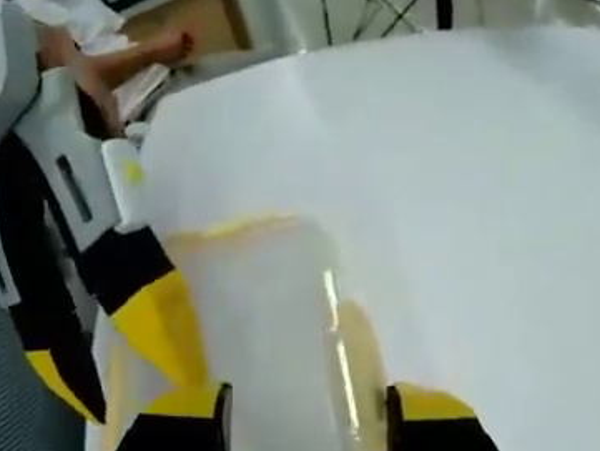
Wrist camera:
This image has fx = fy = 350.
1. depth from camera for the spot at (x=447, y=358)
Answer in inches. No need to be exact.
7 inches.
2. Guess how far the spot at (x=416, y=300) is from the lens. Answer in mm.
202 millimeters.
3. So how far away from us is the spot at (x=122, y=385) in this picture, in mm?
207 millimeters.
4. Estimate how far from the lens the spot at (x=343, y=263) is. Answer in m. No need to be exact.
0.23 meters.
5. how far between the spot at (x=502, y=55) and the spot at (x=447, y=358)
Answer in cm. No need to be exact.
39 centimeters.
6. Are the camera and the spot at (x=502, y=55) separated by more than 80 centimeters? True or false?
False.
